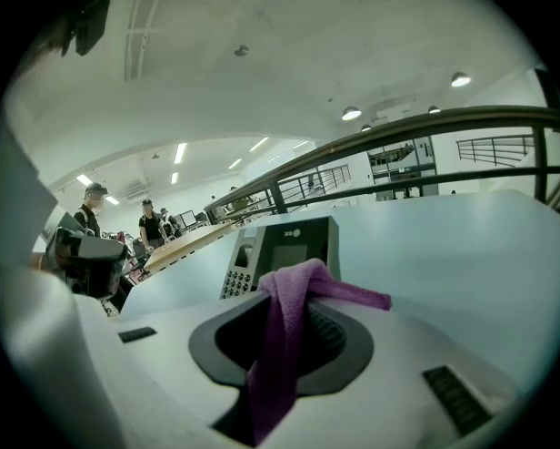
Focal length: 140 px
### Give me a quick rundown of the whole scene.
A fisheye wrist view of a bright, open office with white walls and ceiling lights. A purple cloth hangs over the dark gripper in front, with a dark keypad device just behind it. Two people in caps and dark tops are off to the left near desks, and a dark railing runs across the right side.

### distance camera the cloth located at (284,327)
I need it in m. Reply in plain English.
From where the picture was taken, the cloth located at (284,327) is about 0.087 m away.

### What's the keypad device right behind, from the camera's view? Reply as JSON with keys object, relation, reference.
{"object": "keypad device", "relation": "behind", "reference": "purple cloth"}

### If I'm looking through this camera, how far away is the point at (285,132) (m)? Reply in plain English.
Seen from the camera, the point at (285,132) lies at a depth of 2.950 m.

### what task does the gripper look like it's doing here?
Handling a cloth, maybe wiping

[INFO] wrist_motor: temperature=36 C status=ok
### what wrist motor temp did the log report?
36 C

